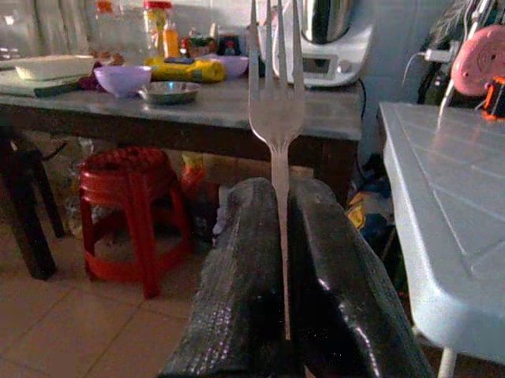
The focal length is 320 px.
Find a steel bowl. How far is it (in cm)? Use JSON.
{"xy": [160, 94], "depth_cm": 71.9}
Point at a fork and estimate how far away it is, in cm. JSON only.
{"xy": [276, 106], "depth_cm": 12.5}
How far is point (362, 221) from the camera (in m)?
0.90
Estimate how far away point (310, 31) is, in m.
0.94
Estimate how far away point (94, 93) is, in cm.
85.6
